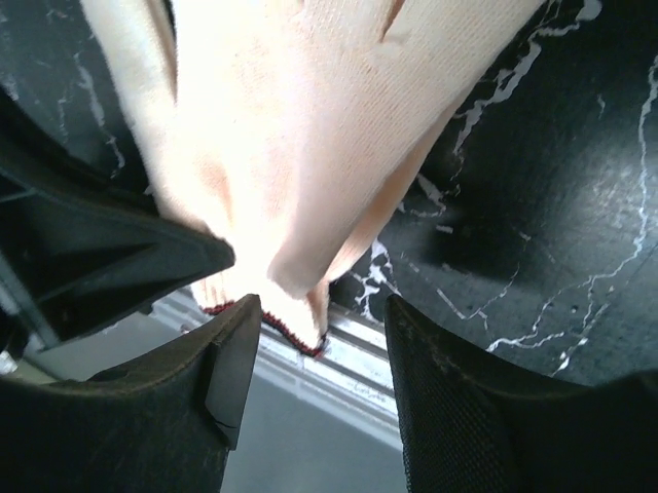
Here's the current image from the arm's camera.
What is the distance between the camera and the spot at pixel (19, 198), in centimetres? I'd estimate 14.1 centimetres.
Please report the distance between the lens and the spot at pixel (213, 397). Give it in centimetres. It's roughly 9.3 centimetres from the lens.
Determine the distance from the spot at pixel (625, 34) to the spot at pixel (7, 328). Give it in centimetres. It comes to 21.1 centimetres.
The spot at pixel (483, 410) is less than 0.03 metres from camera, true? No.
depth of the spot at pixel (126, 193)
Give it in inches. Close to 7.1 inches.
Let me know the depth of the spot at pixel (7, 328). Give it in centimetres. The camera is 14.6 centimetres from the spot at pixel (7, 328).
